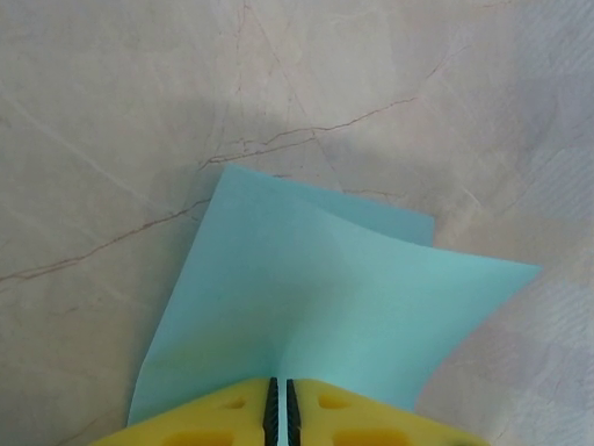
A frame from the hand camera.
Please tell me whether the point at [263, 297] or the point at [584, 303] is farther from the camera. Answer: The point at [584, 303]
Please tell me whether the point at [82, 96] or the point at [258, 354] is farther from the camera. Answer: The point at [258, 354]
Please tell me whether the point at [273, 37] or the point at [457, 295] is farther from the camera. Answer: The point at [457, 295]
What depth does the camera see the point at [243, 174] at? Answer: 87 millimetres
